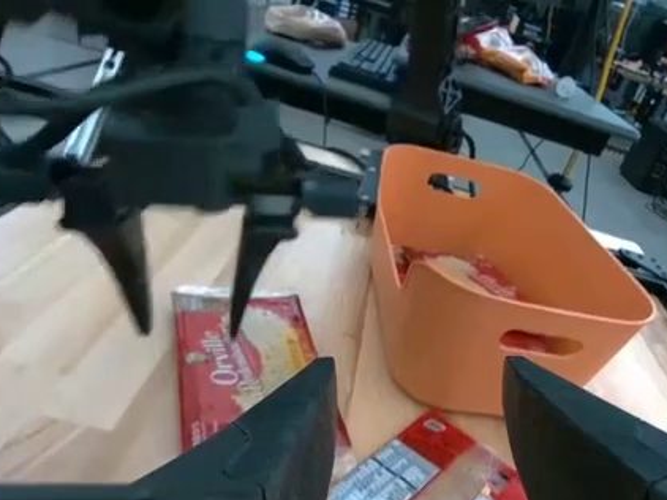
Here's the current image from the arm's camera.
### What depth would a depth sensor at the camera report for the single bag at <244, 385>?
36.1 cm

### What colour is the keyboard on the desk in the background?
The keyboard is black.

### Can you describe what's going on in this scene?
A dark robotic gripper hangs over a light wooden table where red popcorn packets lie beside a bin with cut-out handles, and another packet rests inside the bin. More gripper fingers show at the bottom edge of the view. Behind the table is a cluttered workspace with a desk holding a keyboard and other items.

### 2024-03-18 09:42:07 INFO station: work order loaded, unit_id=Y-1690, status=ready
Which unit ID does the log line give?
Y-1690

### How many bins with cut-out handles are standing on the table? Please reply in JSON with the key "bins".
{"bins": 1}

